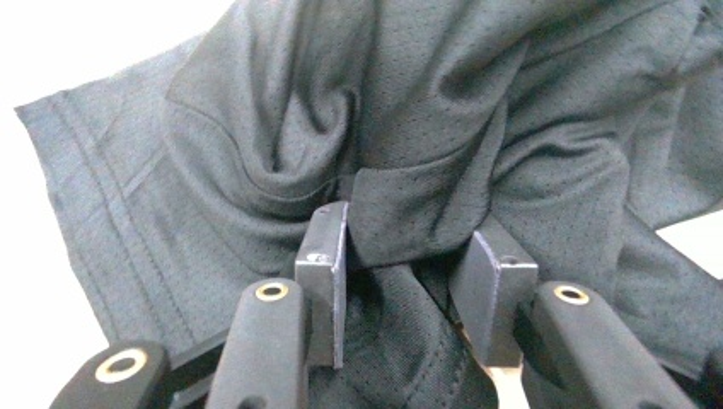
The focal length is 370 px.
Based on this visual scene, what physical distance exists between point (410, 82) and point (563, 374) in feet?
0.189

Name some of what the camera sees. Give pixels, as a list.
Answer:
- dark mesh fabric (410,128)

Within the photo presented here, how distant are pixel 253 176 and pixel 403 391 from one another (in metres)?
0.062

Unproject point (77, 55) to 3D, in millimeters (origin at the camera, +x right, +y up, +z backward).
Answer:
(-127, 67, -165)

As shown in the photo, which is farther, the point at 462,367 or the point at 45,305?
the point at 45,305

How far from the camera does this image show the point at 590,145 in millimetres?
85

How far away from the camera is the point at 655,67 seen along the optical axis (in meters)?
0.079

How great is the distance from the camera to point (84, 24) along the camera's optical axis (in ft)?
0.570

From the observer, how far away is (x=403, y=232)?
3.38 inches

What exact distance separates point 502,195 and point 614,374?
0.049 meters

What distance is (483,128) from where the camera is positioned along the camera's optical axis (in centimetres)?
8.1

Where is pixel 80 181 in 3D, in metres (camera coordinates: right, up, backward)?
(-0.092, 0.007, -0.121)

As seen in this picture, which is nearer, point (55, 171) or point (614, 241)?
point (614, 241)

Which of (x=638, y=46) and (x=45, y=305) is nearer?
(x=638, y=46)

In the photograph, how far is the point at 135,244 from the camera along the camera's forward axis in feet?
0.342

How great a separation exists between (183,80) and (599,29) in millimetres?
111

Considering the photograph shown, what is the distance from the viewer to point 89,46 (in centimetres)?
16.7

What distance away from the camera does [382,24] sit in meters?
0.074
